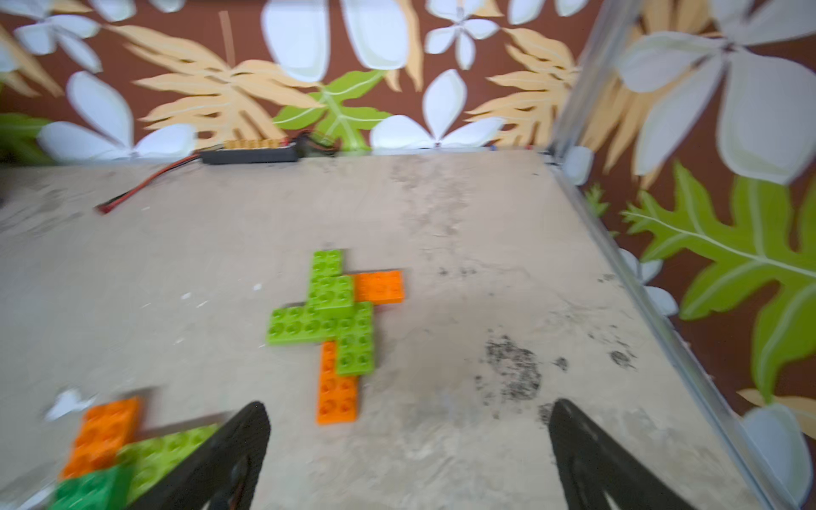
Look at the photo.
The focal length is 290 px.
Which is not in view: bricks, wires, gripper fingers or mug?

Mug

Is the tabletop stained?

Yes, it has dark marks on it.

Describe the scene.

Toy bricks joined together sit on a worn, stained pale surface, with more bricks at the lower left. A dark pack with wires lies near the back edge. Behind and to the right are panels with a leaf and flower pattern, and two dark gripper fingers show at the bottom.

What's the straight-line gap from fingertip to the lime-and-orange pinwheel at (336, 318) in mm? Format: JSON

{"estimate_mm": 185}

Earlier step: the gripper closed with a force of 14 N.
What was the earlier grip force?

14 N

